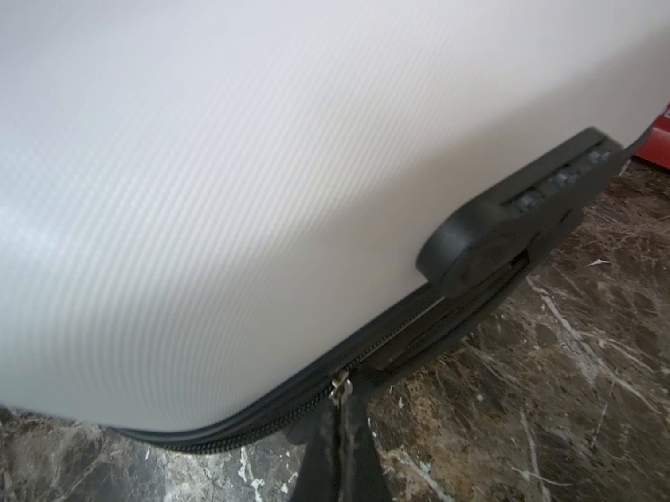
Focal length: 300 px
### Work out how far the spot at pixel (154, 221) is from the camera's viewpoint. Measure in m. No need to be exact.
The z-distance from the camera to the spot at pixel (154, 221) is 0.05 m.

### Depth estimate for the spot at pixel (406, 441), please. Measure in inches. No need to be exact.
In this image, the depth of the spot at pixel (406, 441) is roughly 8 in.

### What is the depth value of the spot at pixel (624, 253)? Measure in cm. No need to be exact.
In camera coordinates, the spot at pixel (624, 253) has a depth of 25 cm.

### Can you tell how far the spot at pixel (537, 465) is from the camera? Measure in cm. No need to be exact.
In camera coordinates, the spot at pixel (537, 465) has a depth of 19 cm.

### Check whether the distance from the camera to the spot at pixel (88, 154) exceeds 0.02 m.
Yes

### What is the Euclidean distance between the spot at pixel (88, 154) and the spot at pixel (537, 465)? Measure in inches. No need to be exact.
Between the spot at pixel (88, 154) and the spot at pixel (537, 465), the distance is 11 in.

